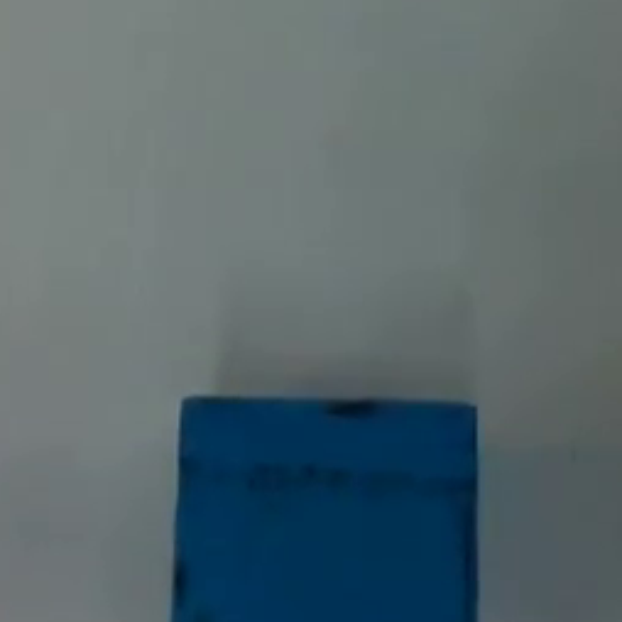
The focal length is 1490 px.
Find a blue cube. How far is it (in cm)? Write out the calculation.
Position in the image: (329, 554)
Edge pixels: (174, 550), (475, 560)
Apparent size = √((475 − 174)² + (560 − 550)²) = 301 px
Real size ≈ 5.0 cm
Distance from the camera = focal length × real size / apparent size = 1490 × 5.0 / 301 = 24.8 cm
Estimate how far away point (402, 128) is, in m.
0.319
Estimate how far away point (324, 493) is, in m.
0.249
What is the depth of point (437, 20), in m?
0.324
